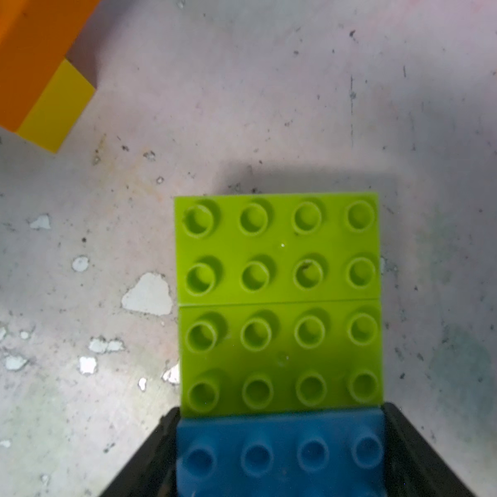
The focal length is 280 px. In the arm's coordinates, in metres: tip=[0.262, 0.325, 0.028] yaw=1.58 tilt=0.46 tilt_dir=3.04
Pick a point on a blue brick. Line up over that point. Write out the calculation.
Blue brick: pixel (218, 471)
Where the gripper would land: (277, 415)
Gap right in the image ≈ -0.017 m
Gap up in the image ≈ -0.004 m
Image right, in the arm's axes = (cos(yaw), sin(yaw)) = (cos(1.58), sin(1.58)) = (-0.009, 1.000)
Image up, in the arm's axes = (-sin(yaw), cos(yaw)) = (-1.000, -0.009)
Move = gap right × image right + gap up × image up = -0.017 × (-0.009, 1.000) + (-0.004) × (-1.000, -0.009) = (0.004, -0.017) m
Target = tip + move = (0.262, 0.325) + (0.004, -0.017) = (0.266, 0.308) m
Length of the move = √(0.004² + (-0.017)²) = 0.017 m
Lined up before the move (within 0.02 m)? 0.017 < 0.02, so yes
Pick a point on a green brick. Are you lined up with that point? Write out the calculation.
Green brick: pixel (259, 349)
Where the gripper would land: (277, 415)
Gap right in the image ≈ -0.006 m
Gap up in the image ≈ 0.028 m
Image right, in the arm's axes = (cos(yaw), sin(yaw)) = (cos(1.58), sin(1.58)) = (-0.009, 1.000)
Image up, in the arm's axes = (-sin(yaw), cos(yaw)) = (-1.000, -0.009)
Move = gap right × image right + gap up × image up = -0.006 × (-0.009, 1.000) + 0.028 × (-1.000, -0.009) = (-0.028, -0.006) m
Target = tip + move = (0.262, 0.325) + (-0.028, -0.006) = (0.234, 0.319) m
Length of the move = √((-0.028)² + (-0.006)²) = 0.029 m
Lined up (within 0.02 m)? 0.029 ≥ 0.02, so no
